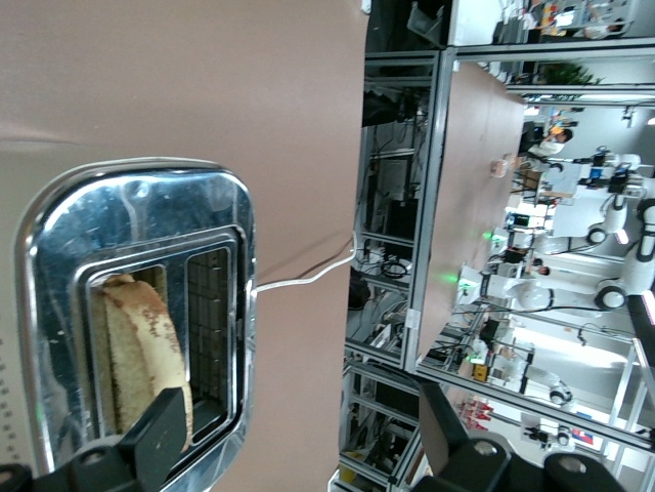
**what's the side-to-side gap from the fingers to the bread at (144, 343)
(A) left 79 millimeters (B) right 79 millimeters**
(A) left 79 millimeters

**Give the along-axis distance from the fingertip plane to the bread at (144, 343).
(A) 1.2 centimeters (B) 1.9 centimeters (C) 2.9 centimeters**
(C) 2.9 centimeters

